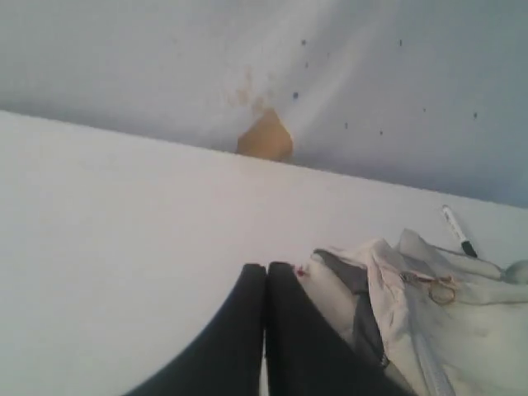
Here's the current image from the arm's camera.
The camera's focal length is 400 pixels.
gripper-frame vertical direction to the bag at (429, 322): Down.
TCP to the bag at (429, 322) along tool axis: 0.220 m.
